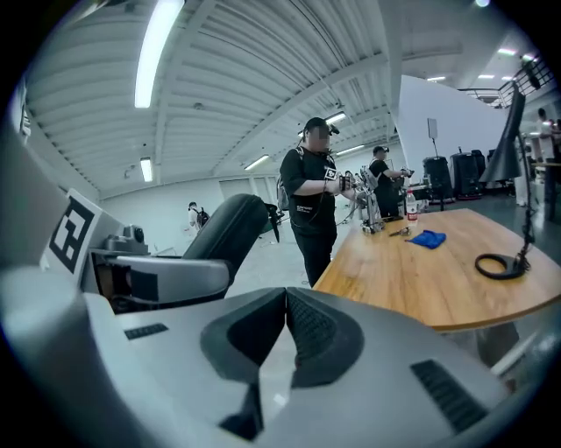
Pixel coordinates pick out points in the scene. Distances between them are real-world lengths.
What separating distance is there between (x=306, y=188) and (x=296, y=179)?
0.321ft

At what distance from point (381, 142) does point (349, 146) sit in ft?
4.266

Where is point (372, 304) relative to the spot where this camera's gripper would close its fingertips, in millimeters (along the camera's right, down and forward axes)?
(263, 179, 191)

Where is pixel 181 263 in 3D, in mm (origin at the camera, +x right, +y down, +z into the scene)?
(-81, 33, 89)

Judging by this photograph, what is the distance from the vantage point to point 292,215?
108.3cm

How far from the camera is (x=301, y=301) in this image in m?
0.081

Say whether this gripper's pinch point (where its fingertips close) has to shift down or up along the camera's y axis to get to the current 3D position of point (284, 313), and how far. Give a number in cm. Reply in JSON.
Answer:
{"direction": "down", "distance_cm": 2.3}

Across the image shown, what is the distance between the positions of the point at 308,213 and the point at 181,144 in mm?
3216

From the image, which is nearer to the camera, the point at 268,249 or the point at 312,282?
the point at 312,282

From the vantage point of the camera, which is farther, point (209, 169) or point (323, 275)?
point (209, 169)

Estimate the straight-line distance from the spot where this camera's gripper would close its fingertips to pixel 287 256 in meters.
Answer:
2.640

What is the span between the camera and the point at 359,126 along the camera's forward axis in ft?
11.218

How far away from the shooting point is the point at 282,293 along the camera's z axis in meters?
0.095

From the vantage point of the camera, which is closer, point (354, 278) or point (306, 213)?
point (354, 278)

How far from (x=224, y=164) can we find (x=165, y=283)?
435.5cm

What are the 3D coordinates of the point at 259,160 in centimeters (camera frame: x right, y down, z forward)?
(-71.0, -187.7, 375.3)

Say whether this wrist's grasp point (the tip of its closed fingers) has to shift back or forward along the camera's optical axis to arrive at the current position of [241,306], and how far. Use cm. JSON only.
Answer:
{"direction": "back", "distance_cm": 3.8}

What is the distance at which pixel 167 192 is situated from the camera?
11.013 ft

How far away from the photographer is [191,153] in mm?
2754

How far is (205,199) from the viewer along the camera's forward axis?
4.169 m

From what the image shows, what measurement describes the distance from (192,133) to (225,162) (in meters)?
1.499

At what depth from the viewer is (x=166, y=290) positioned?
78mm

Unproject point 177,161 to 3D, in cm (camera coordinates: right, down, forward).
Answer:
(-278.5, -162.5, 278.5)

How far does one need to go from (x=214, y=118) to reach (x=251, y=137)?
944 mm

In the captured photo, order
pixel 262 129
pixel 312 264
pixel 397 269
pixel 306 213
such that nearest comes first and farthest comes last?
pixel 397 269, pixel 306 213, pixel 312 264, pixel 262 129

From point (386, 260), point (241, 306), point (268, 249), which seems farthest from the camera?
point (268, 249)

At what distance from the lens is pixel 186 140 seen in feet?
7.257
